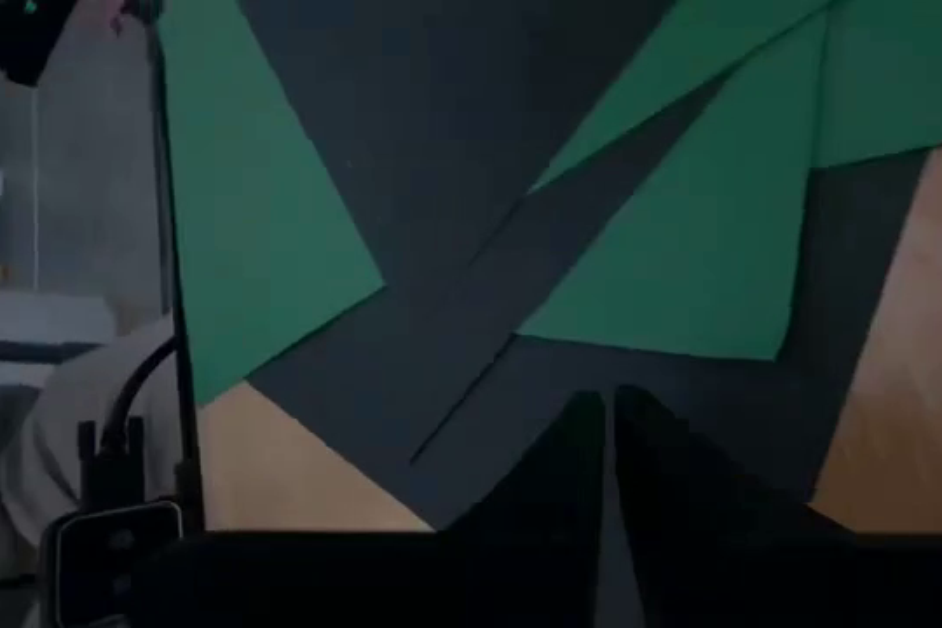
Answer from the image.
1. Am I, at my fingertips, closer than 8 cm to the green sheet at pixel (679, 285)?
Yes.
